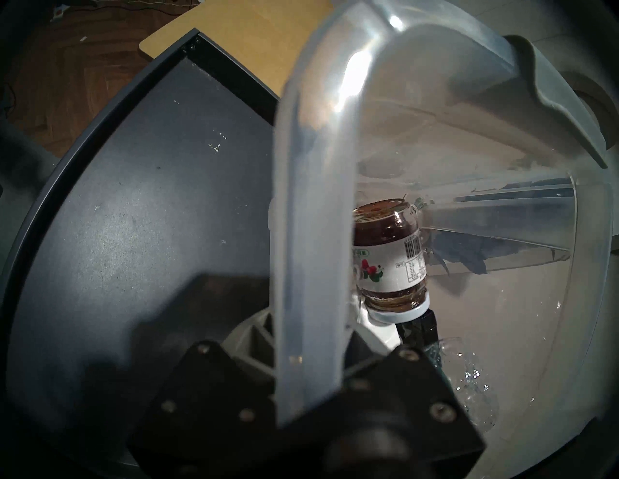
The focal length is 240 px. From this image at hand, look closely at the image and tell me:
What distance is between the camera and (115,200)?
28.7cm

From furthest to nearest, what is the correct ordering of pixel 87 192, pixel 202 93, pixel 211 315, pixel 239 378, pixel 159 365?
pixel 202 93 > pixel 211 315 > pixel 159 365 > pixel 87 192 > pixel 239 378

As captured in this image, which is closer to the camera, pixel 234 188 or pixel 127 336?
pixel 127 336

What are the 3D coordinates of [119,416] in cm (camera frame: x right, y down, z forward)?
(-24.2, 23.2, 23.5)

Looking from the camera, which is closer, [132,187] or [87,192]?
[87,192]

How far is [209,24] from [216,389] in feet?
2.65

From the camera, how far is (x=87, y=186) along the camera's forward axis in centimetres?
26.1

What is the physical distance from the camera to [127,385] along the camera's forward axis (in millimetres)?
254

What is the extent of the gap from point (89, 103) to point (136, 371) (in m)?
1.23

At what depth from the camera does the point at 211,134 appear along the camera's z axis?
0.41 m

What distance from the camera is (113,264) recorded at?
0.900ft

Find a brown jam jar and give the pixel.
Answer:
(389,255)

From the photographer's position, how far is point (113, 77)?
907mm

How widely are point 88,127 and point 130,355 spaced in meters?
0.29

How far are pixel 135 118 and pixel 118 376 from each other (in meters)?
0.36

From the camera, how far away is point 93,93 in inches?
33.19

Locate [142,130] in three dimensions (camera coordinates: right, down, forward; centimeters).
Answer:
(-24.9, -16.4, 32.1)

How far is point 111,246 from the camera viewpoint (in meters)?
0.28
